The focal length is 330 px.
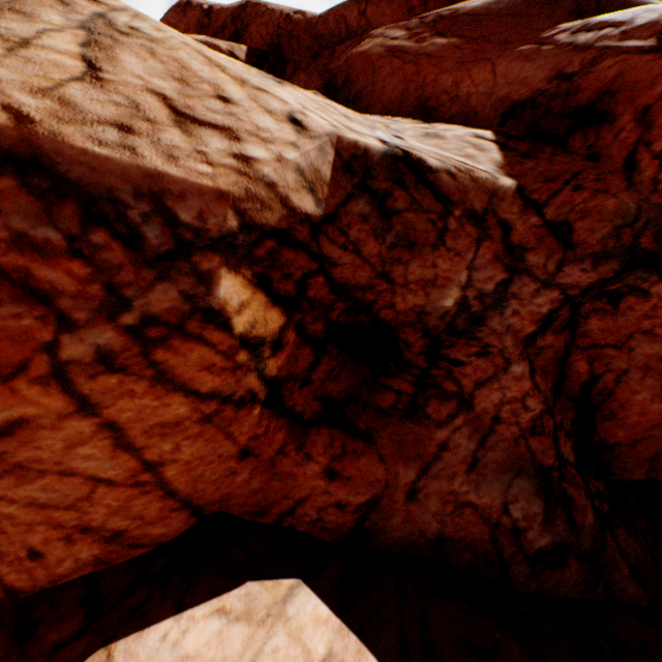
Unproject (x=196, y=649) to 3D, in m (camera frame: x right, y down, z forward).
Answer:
(-1.25, 2.96, 3.08)

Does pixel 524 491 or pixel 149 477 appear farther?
pixel 524 491

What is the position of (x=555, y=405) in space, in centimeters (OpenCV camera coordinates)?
(341, 114, 502)

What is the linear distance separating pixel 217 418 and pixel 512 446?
3.91 m

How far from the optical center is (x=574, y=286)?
511 cm

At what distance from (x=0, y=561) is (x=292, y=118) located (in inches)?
231

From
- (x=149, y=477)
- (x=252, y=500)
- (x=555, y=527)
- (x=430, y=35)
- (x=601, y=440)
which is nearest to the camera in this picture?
(x=149, y=477)

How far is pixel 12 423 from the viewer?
2.86 m

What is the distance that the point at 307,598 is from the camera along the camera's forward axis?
349cm

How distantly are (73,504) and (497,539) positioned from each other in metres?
4.96

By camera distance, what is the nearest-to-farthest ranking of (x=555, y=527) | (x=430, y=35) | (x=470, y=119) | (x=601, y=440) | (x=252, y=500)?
(x=252, y=500), (x=555, y=527), (x=601, y=440), (x=470, y=119), (x=430, y=35)

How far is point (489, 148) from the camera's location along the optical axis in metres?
5.94

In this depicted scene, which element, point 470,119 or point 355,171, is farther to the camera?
point 470,119

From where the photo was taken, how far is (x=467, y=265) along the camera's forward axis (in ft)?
16.0

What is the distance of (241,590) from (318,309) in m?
3.19

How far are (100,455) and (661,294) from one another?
24.7ft

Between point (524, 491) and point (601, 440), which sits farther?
point (601, 440)

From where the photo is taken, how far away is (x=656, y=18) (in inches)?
233

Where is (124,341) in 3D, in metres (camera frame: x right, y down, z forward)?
(-1.88, 0.10, 3.02)

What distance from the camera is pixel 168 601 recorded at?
11.4ft

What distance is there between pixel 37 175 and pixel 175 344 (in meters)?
1.83

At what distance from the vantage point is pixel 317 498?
4324 mm

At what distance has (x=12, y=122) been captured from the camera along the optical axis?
9.19 feet
